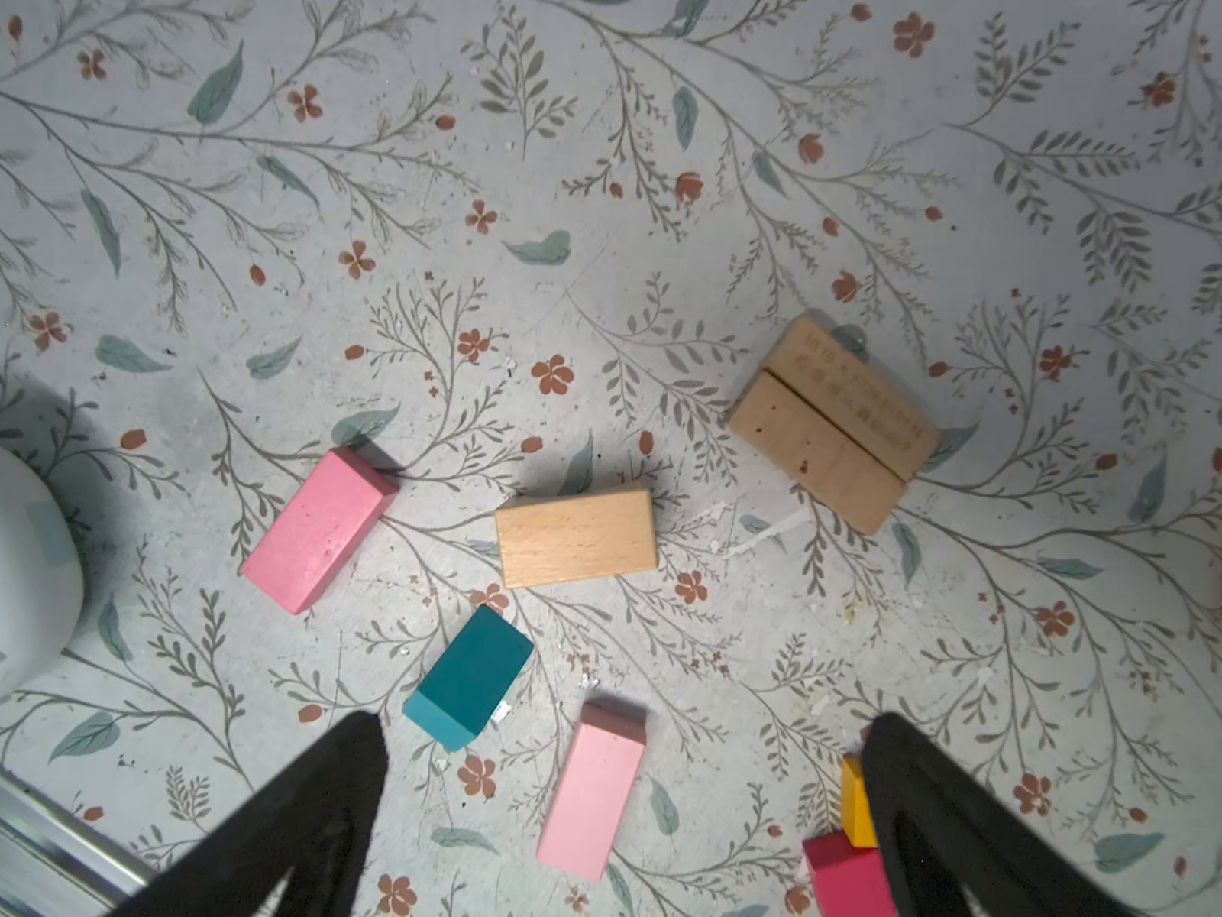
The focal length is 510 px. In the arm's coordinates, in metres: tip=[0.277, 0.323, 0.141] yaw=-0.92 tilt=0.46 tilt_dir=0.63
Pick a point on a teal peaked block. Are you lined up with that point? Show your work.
Teal peaked block: at (451, 704)
Spot straight below the gripper: (620, 567)
Offset right in the picture ≈ -0.065 m
Offset up in the picture ≈ -0.045 m
Picture right, in the arm's axes = (cos(yaw), sin(yaw)) = (cos(-0.92), sin(-0.92)) = (0.606, -0.796)
Picture up, in the arm's axes = (-sin(yaw), cos(yaw)) = (0.796, 0.606)
Move = offset right * picture right + offset up * picture up = -0.065 * (0.606, -0.796) + (-0.045) * (0.796, 0.606) = (-0.075, 0.024) m
Goal = tip + move = (0.277, 0.323) + (-0.075, 0.024) = (0.202, 0.347) m
Length of the move = sqrt((-0.075)^2 + 0.024^2) = 0.079 m
Lined up (within 0.02 m)? 0.079 >= 0.02, so no
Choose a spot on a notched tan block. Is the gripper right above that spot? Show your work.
Notched tan block: at (569, 539)
Spot straight below the gripper: (620, 567)
Offset right in the picture ≈ -0.019 m
Offset up in the picture ≈ 0.016 m
Picture right, in the arm's axes = (cos(yaw), sin(yaw)) = (cos(-0.92), sin(-0.92)) = (0.606, -0.796)
Picture up, in the arm's axes = (-sin(yaw), cos(yaw)) = (0.796, 0.606)
Move = offset right * picture right + offset up * picture up = -0.019 * (0.606, -0.796) + 0.016 * (0.796, 0.606) = (0.001, 0.025) m
Goal = tip + move = (0.277, 0.323) + (0.001, 0.025) = (0.278, 0.348) m
Length of the move = sqrt(0.001^2 + 0.025^2) = 0.025 m
Lined up (within 0.02 m)? 0.025 >= 0.02, so no
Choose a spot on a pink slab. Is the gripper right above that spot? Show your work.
Pink slab: at (314, 536)
Spot straight below the gripper: (620, 567)
Offset right in the picture ≈ -0.123 m
Offset up in the picture ≈ 0.015 m
Picture right, in the arm's axes = (cos(yaw), sin(yaw)) = (cos(-0.92), sin(-0.92)) = (0.606, -0.796)
Picture up, in the arm's axes = (-sin(yaw), cos(yaw)) = (0.796, 0.606)
Move = offset right * picture right + offset up * picture up = -0.123 * (0.606, -0.796) + 0.015 * (0.796, 0.606) = (-0.063, 0.107) m
Goal = tip + move = (0.277, 0.323) + (-0.063, 0.107) = (0.214, 0.430) m
Length of the move = sqrt((-0.063)^2 + 0.107^2) = 0.124 m
Lined up (within 0.02 m)? 0.124 >= 0.02, so no
